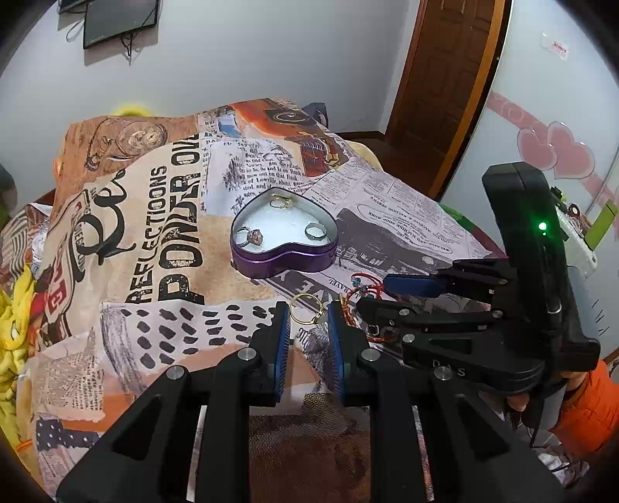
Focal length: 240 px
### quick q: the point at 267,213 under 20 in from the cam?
yes

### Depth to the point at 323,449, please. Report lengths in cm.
9.7

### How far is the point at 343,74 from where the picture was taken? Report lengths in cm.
141.6

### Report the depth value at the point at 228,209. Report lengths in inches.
10.2

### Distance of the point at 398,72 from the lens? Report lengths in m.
1.569

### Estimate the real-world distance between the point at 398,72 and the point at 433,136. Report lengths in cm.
68.5

